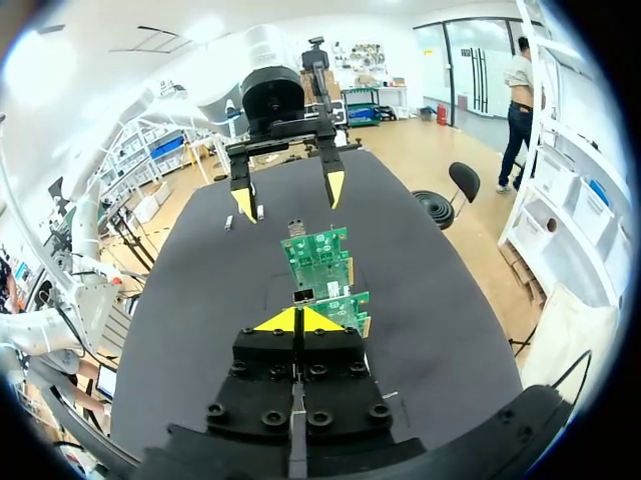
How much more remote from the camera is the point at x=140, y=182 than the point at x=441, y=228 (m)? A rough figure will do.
2.7 m
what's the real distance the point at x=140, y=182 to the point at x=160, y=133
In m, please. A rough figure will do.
1.5 m
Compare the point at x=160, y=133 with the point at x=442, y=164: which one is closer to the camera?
the point at x=442, y=164
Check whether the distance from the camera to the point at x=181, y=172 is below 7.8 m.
yep
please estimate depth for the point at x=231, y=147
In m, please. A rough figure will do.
0.2 m
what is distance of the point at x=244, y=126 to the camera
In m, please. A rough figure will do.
0.4 m
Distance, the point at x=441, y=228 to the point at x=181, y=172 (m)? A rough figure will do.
4.4 m
